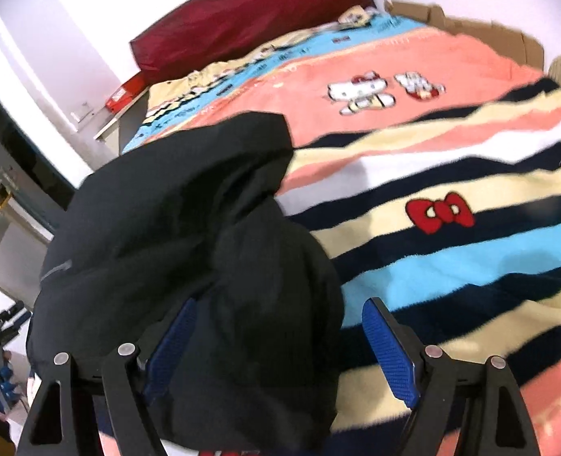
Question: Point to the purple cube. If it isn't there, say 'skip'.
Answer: skip

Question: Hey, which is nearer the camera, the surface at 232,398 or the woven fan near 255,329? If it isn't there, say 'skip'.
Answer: skip

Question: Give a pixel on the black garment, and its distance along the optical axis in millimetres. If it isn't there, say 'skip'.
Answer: 192,220, 180 millimeters

